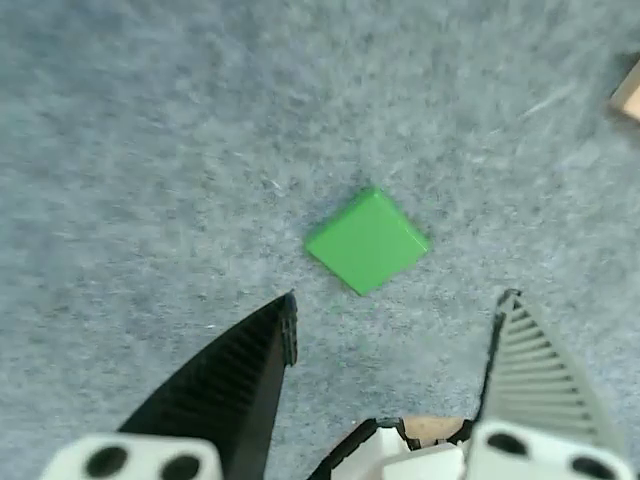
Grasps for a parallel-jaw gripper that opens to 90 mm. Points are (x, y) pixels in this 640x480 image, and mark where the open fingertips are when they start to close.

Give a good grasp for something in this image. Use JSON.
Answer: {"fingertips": [[312, 279], [427, 191]]}

